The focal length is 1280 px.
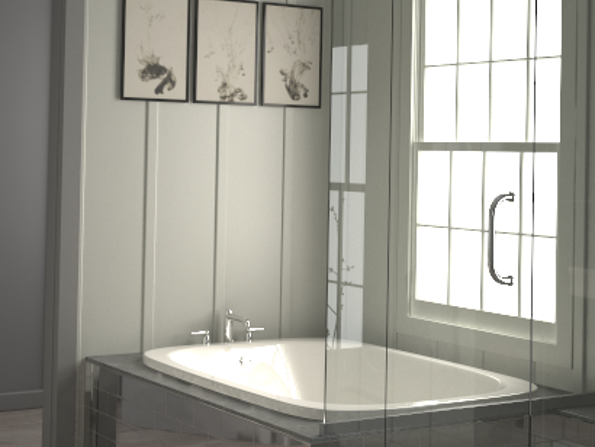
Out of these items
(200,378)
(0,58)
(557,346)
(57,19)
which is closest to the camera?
(557,346)

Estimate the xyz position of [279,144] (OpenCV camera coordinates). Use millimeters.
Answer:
(-81, -355, 5726)

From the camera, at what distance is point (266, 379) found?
17.8 feet

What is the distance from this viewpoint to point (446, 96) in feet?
11.1

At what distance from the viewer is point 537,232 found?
3100mm

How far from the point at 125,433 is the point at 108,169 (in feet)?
3.53

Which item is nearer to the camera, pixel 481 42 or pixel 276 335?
pixel 481 42

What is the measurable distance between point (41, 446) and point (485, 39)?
3295 mm

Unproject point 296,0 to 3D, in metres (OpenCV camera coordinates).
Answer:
(0.00, -1.01, 5.73)

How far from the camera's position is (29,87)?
6450 millimetres

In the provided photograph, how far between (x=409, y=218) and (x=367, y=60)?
49 centimetres

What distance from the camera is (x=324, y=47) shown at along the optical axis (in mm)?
5826

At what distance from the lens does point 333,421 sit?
152 inches

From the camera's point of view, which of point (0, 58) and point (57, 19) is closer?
point (57, 19)

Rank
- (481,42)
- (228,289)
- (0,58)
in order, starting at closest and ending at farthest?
(481,42), (228,289), (0,58)

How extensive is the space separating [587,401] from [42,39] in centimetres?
422

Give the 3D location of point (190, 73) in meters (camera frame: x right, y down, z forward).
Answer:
(-0.46, -0.64, 5.47)

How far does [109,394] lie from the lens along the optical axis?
200 inches

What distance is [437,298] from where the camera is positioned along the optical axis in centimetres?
343

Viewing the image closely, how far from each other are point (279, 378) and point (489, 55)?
2.55m

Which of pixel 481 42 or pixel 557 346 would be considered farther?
pixel 481 42

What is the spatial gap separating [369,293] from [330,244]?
242 mm

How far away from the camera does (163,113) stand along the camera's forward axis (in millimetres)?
5412
